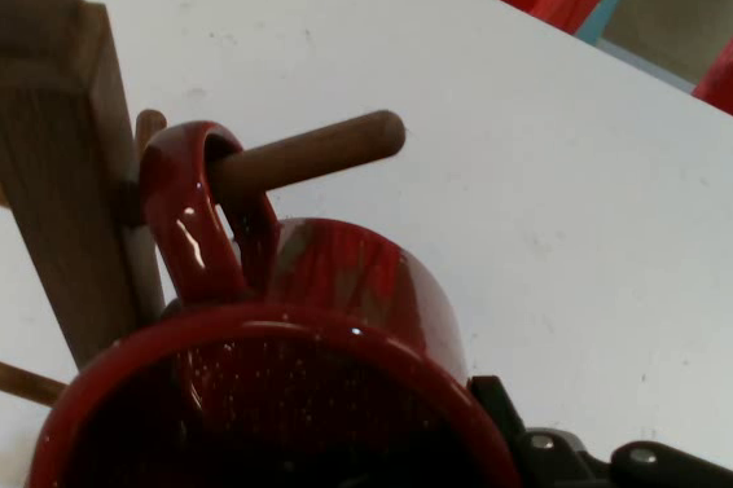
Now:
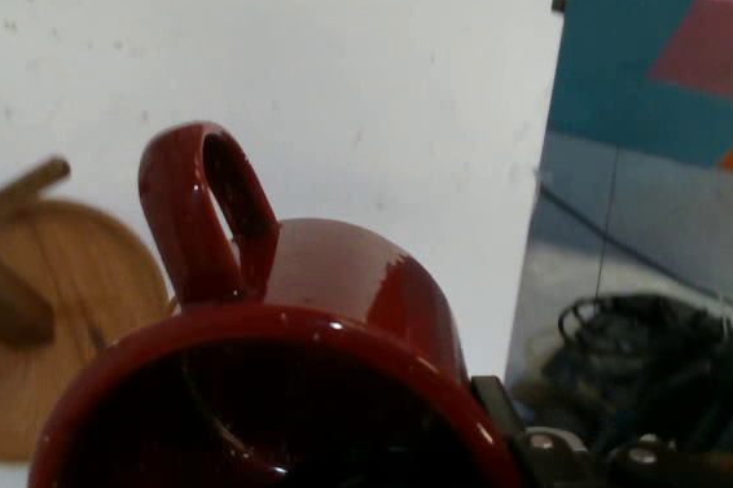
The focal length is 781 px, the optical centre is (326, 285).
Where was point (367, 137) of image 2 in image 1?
hidden
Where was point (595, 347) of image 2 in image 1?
out of view
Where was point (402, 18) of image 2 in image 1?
[620, 332]
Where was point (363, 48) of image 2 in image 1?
[574, 347]
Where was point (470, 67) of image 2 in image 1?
[679, 407]
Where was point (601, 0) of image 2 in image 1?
out of view
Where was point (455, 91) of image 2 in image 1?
[658, 425]
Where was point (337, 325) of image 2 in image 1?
moved
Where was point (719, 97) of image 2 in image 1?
out of view
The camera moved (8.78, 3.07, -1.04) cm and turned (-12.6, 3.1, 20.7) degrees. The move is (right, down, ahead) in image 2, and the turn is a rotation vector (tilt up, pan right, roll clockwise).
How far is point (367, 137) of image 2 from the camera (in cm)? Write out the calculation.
In image 1: hidden, so can't triangulate
Depth ≈ 47.1 cm
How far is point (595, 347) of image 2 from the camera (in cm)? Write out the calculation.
In image 1: out of view, so can't triangulate
Depth ≈ 85.2 cm
